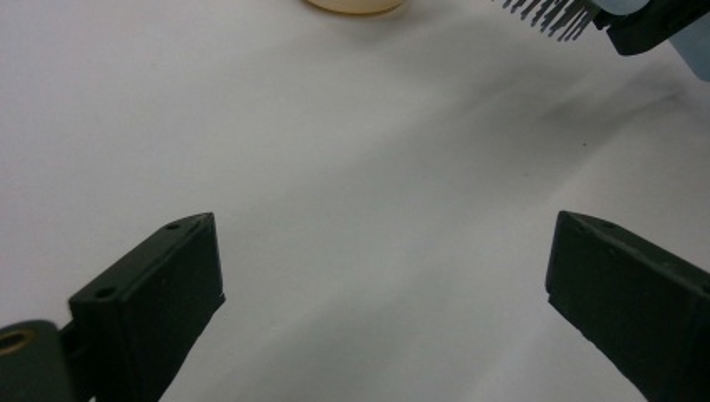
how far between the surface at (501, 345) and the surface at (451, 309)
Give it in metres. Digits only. 0.022
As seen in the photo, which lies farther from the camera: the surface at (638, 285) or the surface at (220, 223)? surface at (220, 223)
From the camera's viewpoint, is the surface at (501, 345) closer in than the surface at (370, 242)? yes
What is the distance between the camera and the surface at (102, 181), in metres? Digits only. 0.163
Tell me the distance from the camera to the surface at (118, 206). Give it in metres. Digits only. 0.156
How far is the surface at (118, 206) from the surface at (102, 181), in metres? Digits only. 0.018
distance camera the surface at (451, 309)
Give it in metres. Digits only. 0.143
